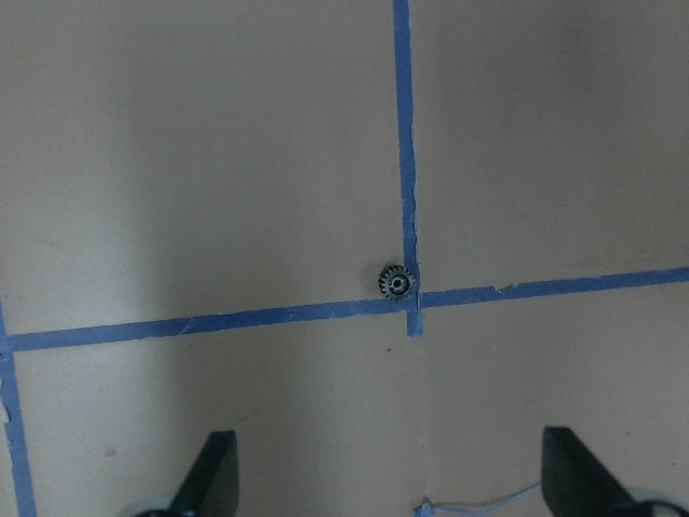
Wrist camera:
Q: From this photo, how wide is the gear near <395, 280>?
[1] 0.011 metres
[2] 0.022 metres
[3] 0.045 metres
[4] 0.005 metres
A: 2
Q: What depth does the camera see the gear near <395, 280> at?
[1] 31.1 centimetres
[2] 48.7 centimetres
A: 1
